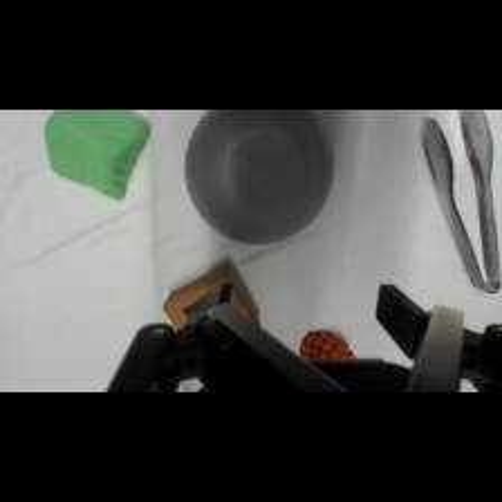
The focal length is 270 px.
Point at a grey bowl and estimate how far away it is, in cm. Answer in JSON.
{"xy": [256, 175], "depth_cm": 26.4}
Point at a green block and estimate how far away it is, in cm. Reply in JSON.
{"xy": [99, 151], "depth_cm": 27.5}
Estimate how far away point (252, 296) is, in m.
0.364
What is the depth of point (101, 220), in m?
0.336
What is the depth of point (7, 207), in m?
0.330
